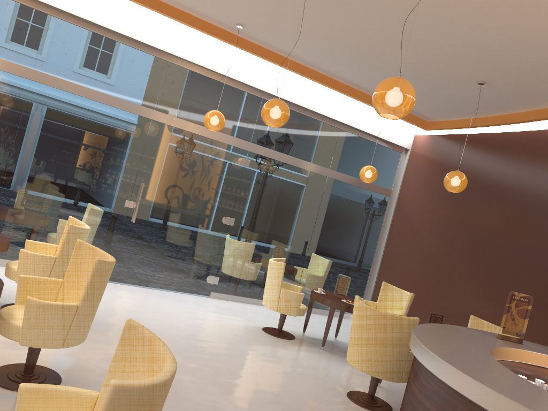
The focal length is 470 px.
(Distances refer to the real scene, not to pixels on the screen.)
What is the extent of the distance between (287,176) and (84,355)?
4820 mm

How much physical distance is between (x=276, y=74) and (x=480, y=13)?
3.79 metres

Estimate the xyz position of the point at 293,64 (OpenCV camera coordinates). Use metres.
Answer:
(0.31, -2.21, 7.43)

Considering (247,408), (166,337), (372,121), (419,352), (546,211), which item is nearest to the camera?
(419,352)

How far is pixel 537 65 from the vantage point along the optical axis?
5345 millimetres

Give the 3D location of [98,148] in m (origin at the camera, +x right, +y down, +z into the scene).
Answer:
(-2.49, -0.81, 6.74)

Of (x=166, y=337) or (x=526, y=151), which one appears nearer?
(x=166, y=337)

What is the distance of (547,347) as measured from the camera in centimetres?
422

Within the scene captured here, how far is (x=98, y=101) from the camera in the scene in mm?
6663

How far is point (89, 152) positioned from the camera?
21.9 ft

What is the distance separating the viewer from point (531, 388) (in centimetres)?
247

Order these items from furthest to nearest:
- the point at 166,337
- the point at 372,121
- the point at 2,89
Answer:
the point at 372,121 > the point at 2,89 > the point at 166,337

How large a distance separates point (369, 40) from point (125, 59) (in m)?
3.42

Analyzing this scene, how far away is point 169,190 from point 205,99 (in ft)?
4.99

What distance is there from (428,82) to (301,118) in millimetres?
2253

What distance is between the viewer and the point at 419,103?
25.8ft

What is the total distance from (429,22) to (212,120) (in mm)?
2925

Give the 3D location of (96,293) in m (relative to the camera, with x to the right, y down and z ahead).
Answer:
(-1.27, 0.63, 3.39)

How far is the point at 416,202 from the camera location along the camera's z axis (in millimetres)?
8883

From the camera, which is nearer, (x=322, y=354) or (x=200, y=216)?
(x=322, y=354)

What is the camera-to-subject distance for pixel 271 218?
26.8 ft

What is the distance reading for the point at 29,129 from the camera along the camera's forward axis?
6317 mm

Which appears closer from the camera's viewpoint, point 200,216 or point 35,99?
point 35,99
